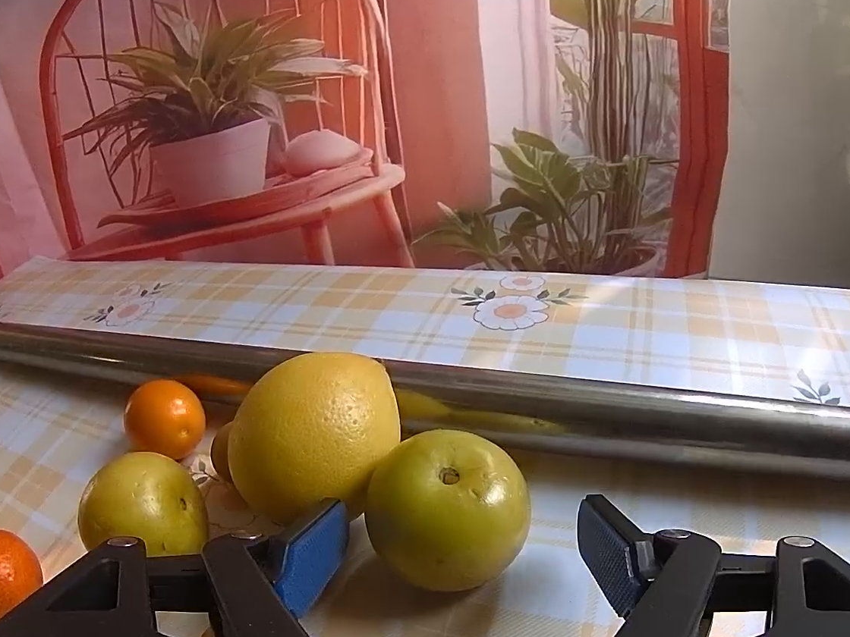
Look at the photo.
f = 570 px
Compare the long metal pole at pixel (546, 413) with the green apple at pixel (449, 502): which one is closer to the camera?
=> Going with the green apple.
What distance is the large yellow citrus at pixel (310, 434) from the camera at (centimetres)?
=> I'd estimate 15.8 centimetres.
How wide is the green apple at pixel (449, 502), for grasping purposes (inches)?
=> Best guess: 1.7 inches.
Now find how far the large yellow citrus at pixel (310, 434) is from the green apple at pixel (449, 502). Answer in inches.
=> That's roughly 1.8 inches.
